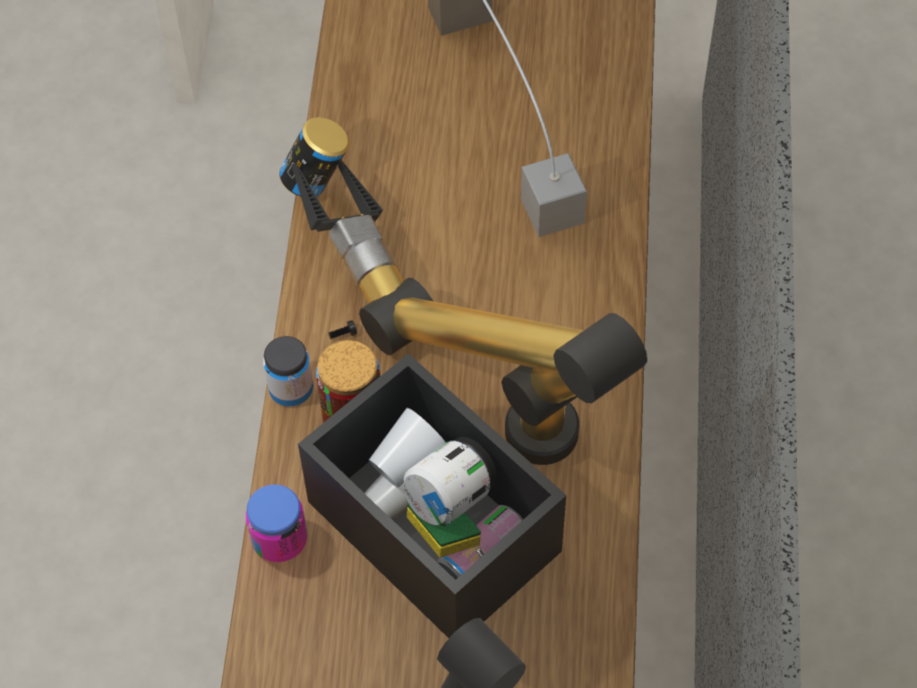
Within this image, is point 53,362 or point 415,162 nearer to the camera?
point 415,162

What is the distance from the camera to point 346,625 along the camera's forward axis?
2.535m

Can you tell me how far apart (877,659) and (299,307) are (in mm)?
1284

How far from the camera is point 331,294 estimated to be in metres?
2.813

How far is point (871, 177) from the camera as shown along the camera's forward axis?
12.832ft

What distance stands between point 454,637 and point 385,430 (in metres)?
0.588

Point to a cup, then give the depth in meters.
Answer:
(405, 447), 2.523 meters

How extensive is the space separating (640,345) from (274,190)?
1724 mm

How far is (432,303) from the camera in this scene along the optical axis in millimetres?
2649

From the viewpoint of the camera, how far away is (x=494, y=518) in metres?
2.543

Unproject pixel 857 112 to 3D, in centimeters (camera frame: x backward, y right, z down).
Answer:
(-400.1, 84.6, -49.1)

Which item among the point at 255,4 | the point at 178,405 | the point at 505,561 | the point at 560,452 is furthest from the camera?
the point at 255,4

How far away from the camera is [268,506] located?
2525mm

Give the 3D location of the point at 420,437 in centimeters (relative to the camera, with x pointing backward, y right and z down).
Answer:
(-252.4, -5.1, 12.5)

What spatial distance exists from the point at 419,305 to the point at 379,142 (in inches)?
16.08

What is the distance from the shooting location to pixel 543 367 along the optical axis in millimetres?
2421

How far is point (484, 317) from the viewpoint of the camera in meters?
2.528

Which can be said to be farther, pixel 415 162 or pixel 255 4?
pixel 255 4
